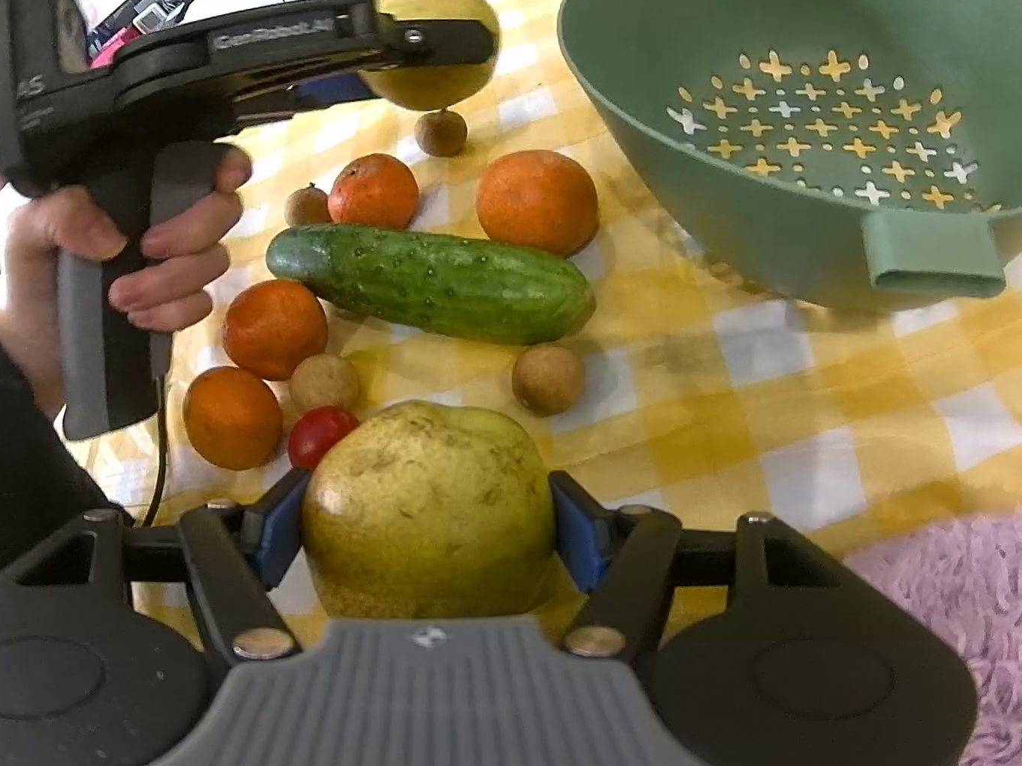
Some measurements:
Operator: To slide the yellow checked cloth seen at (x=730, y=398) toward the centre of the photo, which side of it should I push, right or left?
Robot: right
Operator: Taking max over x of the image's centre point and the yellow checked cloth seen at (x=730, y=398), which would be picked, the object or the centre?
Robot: the object
